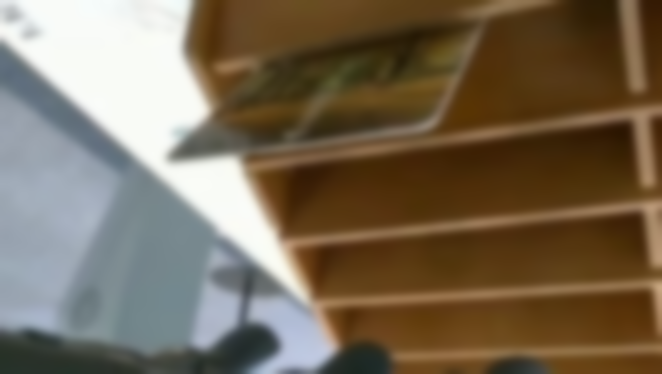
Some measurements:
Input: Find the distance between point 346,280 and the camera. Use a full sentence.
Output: The depth of point 346,280 is 240 millimeters.
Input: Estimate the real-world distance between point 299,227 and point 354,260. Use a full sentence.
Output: Taking depth into account, point 299,227 and point 354,260 are 27 millimeters apart.
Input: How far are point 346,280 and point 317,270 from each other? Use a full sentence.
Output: From point 346,280 to point 317,270 it is 11 millimeters.
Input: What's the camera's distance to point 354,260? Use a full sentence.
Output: In camera coordinates, point 354,260 has a depth of 243 millimeters.
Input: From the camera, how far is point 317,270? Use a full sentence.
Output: The distance from the camera to point 317,270 is 244 millimeters.
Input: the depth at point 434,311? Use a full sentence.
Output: The depth at point 434,311 is 256 millimeters.
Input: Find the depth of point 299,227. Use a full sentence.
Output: The estimated depth of point 299,227 from the camera is 225 millimeters.
